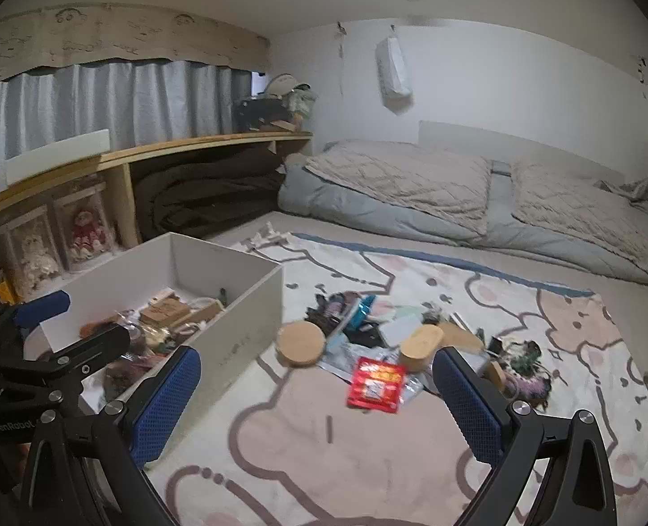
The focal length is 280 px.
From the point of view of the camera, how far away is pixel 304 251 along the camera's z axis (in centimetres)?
70.5

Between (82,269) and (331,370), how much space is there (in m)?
0.692

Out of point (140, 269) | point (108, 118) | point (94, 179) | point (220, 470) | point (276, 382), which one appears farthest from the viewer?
point (108, 118)

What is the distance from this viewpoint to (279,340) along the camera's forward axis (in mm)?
382

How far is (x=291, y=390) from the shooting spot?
322 millimetres

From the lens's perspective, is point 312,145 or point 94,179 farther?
point 312,145

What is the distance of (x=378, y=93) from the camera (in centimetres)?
113.4

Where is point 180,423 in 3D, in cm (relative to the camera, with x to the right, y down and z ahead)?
(-15.3, 17.1, 23.1)

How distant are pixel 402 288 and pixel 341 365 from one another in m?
0.250

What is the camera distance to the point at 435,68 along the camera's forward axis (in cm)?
95.7

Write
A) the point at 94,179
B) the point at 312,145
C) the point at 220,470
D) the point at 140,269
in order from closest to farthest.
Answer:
the point at 220,470
the point at 140,269
the point at 94,179
the point at 312,145

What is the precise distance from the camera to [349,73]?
3.742 feet

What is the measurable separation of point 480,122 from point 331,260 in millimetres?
995

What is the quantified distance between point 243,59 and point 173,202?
103.0 centimetres

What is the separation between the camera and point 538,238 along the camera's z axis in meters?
0.713

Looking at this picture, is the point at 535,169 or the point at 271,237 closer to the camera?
the point at 271,237

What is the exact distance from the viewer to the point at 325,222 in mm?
986

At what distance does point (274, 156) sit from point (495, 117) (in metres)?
0.993

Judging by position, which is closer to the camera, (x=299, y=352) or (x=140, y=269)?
(x=299, y=352)

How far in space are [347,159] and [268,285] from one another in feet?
2.526

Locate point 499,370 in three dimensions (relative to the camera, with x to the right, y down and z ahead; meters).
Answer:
(0.217, 0.130, 0.271)

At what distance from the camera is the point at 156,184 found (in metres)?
0.604

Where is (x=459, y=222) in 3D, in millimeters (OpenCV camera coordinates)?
(441, -135, 817)
